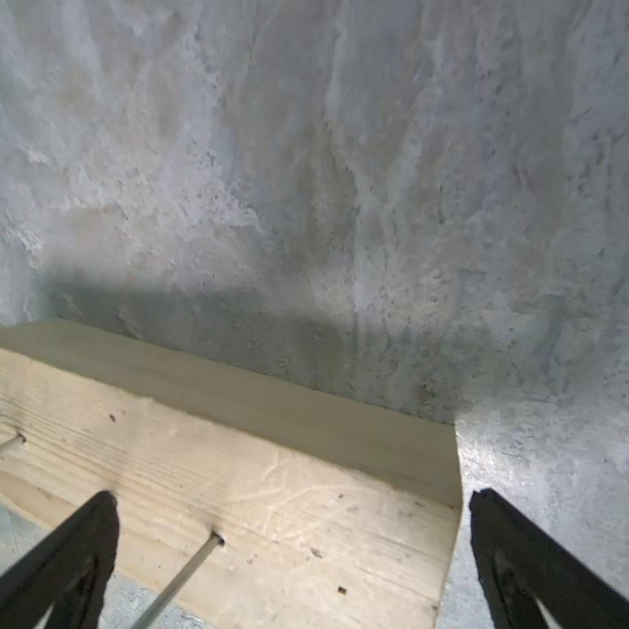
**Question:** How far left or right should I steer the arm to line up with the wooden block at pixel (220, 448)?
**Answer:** 0.9 in left to line up with the wooden block at pixel (220, 448).

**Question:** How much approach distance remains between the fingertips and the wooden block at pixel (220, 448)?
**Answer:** Roughly 0.9 in.

